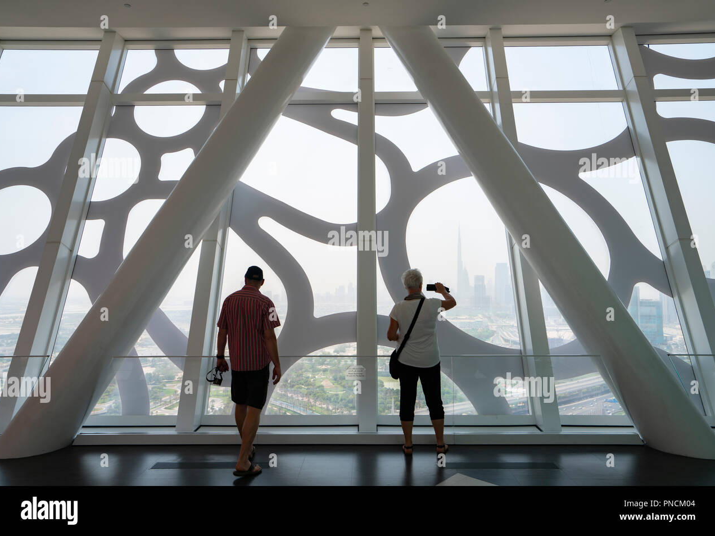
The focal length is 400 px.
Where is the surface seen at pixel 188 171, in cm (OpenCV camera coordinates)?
(-196, -112, 464)

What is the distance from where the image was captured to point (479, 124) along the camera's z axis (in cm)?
470

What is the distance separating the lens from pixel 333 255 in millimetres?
6164

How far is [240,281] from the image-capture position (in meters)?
6.07

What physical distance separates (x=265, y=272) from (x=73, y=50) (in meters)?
5.31

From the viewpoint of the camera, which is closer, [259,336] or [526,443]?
[259,336]

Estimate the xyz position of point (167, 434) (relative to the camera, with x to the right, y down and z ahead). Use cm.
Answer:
(-214, 188, 454)

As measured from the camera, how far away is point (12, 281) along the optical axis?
6.05m

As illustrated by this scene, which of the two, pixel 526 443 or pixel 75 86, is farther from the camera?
pixel 75 86

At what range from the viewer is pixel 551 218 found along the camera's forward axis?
14.5ft

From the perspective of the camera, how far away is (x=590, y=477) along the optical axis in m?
3.50

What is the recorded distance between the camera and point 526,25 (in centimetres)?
675

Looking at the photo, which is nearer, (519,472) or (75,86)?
(519,472)

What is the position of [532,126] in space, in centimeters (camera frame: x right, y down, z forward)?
(290, -234, 665)

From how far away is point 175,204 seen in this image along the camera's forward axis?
14.7ft

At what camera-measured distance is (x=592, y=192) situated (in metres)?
6.37

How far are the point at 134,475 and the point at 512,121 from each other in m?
6.65

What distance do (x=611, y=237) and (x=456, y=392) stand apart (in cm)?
381

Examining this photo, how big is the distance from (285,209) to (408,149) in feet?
7.29
